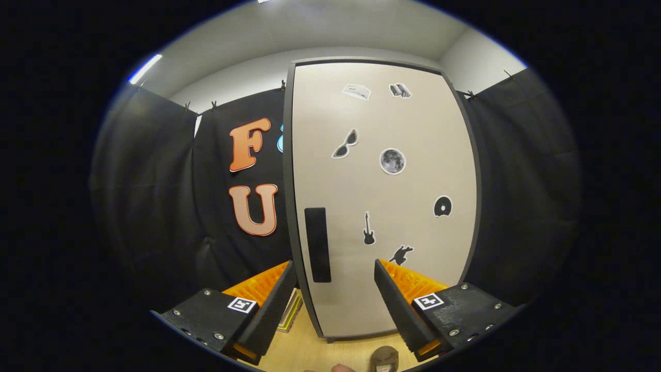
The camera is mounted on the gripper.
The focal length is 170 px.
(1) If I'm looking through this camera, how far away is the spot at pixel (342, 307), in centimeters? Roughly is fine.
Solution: 27 cm.
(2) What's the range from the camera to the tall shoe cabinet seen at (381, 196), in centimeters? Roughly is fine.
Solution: 26 cm.
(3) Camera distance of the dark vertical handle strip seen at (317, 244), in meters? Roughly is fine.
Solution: 0.26 m.
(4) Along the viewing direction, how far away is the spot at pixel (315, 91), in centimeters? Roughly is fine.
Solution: 26 cm.
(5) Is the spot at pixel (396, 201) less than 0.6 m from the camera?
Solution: Yes.
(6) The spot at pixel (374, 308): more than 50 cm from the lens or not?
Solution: No.
